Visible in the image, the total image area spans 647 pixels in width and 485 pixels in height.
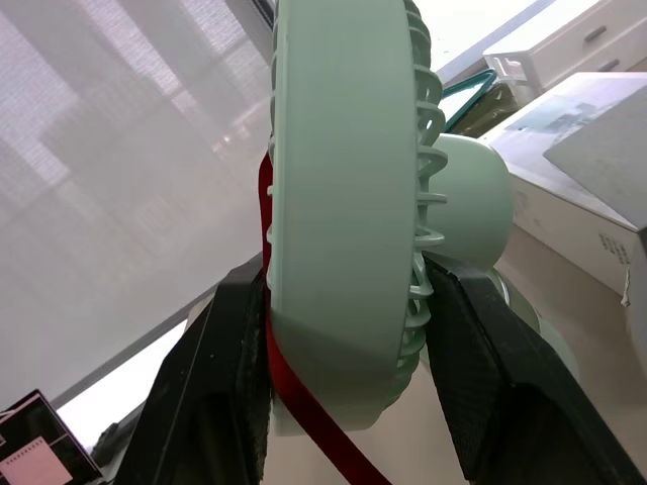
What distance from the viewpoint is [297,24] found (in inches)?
2.60

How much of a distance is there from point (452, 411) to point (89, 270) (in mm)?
893

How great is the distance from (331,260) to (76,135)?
2.780 feet

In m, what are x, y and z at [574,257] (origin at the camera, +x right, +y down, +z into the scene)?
(0.205, 0.014, 0.324)

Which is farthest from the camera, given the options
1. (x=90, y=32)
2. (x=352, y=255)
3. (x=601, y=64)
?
(x=90, y=32)

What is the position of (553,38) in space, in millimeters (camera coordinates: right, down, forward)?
(297, -262, 513)

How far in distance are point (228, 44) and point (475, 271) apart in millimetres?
792

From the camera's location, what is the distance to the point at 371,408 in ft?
0.257

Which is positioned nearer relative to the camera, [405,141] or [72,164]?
[405,141]

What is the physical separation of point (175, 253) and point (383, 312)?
0.833 m

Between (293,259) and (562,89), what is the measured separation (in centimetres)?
47.4

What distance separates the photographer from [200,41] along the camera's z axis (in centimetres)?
73.1

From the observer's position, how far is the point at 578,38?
512 millimetres

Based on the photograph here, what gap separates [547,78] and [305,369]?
59.5cm

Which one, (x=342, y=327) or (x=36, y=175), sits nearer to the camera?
(x=342, y=327)

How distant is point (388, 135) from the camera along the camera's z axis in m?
0.064

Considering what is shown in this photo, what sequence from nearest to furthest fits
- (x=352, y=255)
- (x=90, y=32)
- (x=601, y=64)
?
(x=352, y=255) → (x=601, y=64) → (x=90, y=32)

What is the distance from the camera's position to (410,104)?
0.215 ft

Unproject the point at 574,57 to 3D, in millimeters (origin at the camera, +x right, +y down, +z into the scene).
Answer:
(329, -241, 518)

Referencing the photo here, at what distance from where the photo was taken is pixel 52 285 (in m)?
0.801

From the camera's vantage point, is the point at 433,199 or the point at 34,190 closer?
the point at 433,199

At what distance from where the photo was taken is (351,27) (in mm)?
67

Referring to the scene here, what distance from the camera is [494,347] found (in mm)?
59
